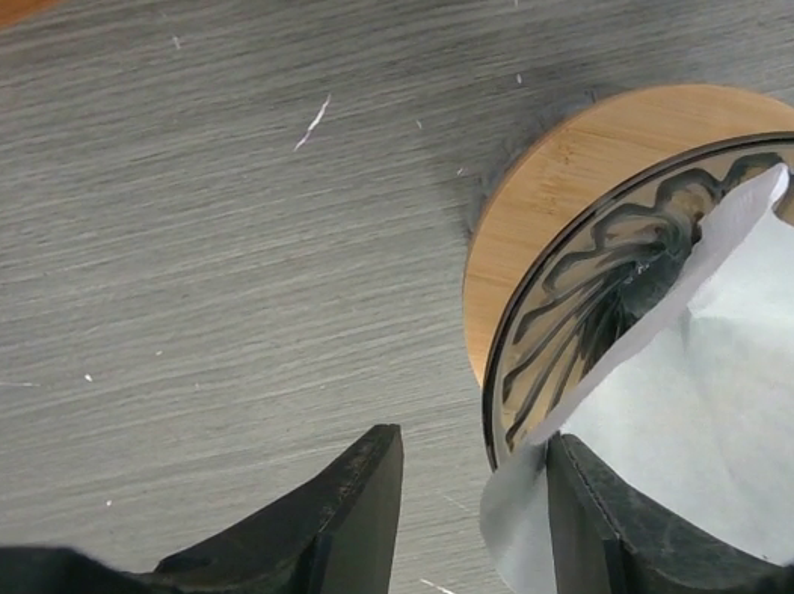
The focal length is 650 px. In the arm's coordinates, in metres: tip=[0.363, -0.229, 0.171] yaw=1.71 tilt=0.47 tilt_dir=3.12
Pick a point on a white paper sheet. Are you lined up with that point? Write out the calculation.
White paper sheet: at (766, 407)
Going straight down, the gripper lands at: (444, 270)
Error right in the picture ≈ 0.064 m
Error up in the picture ≈ 0.011 m (measured parallel to the ground, though from here the point appears below the landing spot)
Picture right, in the arm's axes = (cos(yaw), sin(yaw)) = (cos(1.71), sin(1.71)) = (-0.139, 0.990)
Picture up, in the arm's axes = (-sin(yaw), cos(yaw)) = (-0.990, -0.139)
Move = error right × picture right + error up × picture up = 0.064 × (-0.139, 0.990) + 0.011 × (-0.990, -0.139) = (-0.020, 0.062) m
New position = tip + move = (0.363, -0.229) + (-0.020, 0.062) = (0.343, -0.167) m
Distance to move = √((-0.020)² + 0.062²) = 0.065 m
Lined up (within 0.02 m)? 0.065 ≥ 0.02, so no
